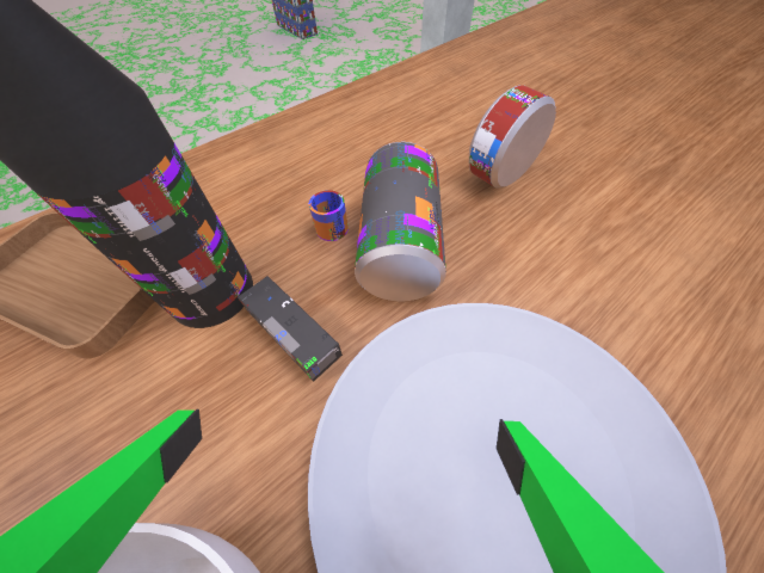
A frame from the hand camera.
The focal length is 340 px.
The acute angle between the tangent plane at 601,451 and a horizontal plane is 0°.
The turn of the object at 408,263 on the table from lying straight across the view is 88°.
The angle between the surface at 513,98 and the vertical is 76°.
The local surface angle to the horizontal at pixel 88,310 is 0°.
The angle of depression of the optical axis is 56°.
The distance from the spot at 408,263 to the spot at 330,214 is 4 in.
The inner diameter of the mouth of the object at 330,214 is 1 in.
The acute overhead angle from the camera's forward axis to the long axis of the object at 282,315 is 44°.
